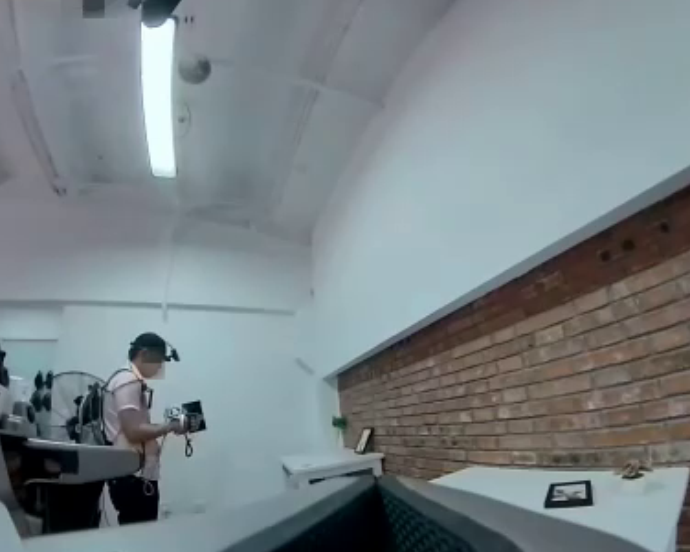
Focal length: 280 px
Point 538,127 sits 75.2 cm from the camera.
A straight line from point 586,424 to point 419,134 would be 150.9 cm long.
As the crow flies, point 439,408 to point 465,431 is 19.6 cm.
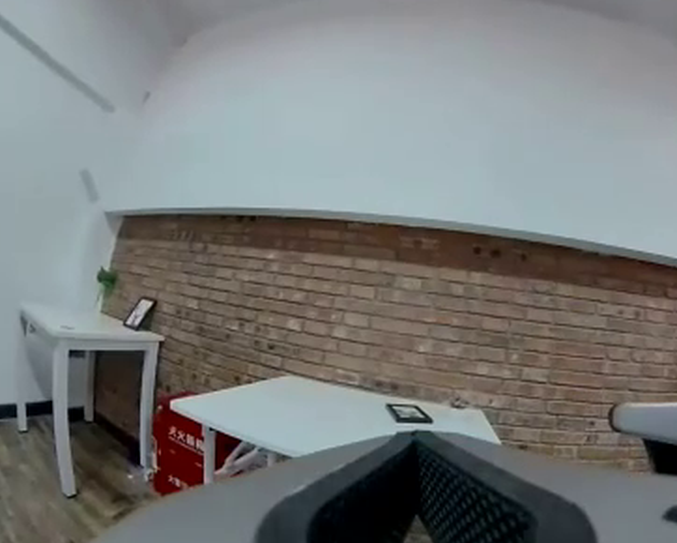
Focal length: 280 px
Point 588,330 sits 79.5 cm from the camera.
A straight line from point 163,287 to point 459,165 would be 164.6 cm long.
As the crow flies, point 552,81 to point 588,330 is 113.9 cm.
